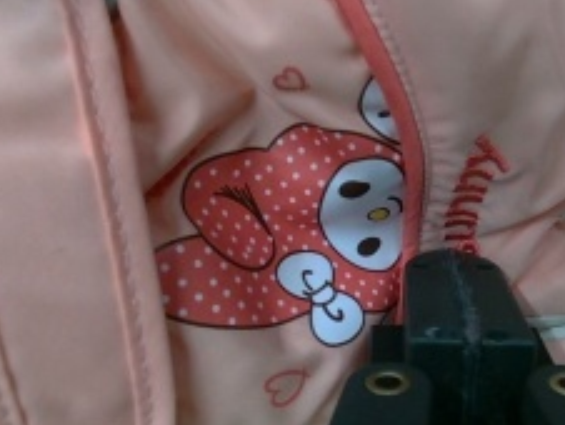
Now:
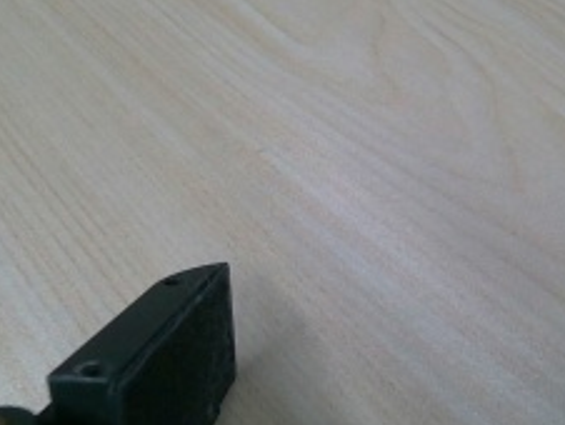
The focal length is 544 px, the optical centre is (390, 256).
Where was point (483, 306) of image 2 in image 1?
out of view
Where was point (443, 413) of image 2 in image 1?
out of view
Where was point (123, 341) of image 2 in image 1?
on the gripper
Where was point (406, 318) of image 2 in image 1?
out of view
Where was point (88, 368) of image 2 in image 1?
on the gripper
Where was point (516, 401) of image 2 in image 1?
out of view
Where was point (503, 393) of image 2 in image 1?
out of view
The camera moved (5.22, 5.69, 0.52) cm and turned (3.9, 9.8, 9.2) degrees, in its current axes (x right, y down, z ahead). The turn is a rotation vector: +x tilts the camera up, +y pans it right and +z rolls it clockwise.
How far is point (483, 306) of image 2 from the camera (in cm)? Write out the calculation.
In image 1: out of view, so can't triangulate
Depth: about 11.1 cm
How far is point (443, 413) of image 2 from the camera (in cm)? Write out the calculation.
In image 1: out of view, so can't triangulate
Depth: about 10.1 cm
